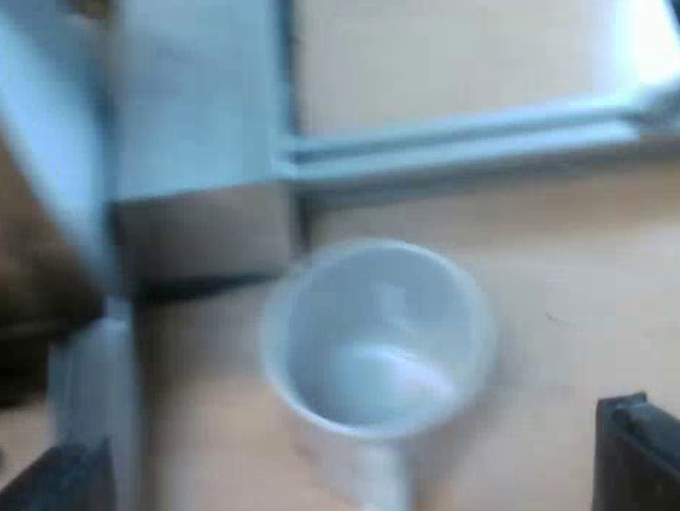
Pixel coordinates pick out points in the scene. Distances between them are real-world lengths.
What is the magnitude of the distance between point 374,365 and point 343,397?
0.019 m

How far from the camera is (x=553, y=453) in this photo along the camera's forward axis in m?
0.380

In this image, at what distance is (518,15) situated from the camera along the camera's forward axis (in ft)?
1.700

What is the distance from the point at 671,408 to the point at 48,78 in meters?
0.290

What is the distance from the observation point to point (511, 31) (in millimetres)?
511

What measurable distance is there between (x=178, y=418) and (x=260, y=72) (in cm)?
16.2

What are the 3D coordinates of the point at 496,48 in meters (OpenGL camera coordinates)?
(0.087, 0.115, -0.505)

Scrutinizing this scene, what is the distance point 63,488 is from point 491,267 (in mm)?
354

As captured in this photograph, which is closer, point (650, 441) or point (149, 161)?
point (650, 441)

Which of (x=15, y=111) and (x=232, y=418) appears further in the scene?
(x=232, y=418)

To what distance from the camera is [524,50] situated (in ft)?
1.649

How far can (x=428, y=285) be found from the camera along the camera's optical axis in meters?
0.337

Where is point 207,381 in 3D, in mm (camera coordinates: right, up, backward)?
(-61, -59, -410)

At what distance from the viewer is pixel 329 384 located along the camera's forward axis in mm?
372

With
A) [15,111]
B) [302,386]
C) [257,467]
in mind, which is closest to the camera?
[15,111]

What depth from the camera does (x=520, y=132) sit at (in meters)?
0.438

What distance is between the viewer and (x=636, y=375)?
0.397m

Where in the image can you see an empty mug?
[378,335]
